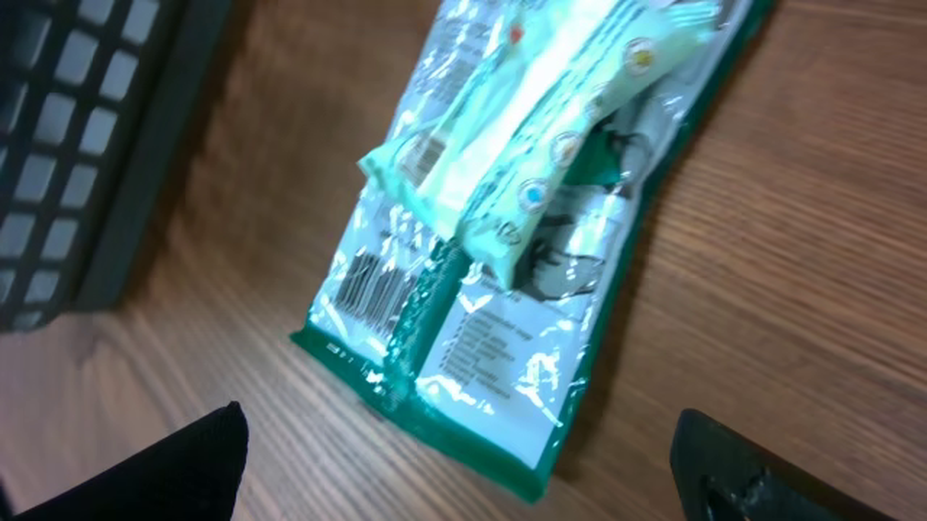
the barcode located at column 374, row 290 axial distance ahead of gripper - 12.3 cm
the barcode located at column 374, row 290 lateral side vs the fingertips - left
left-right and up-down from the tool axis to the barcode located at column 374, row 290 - left by 4.0 cm, down by 3.3 cm
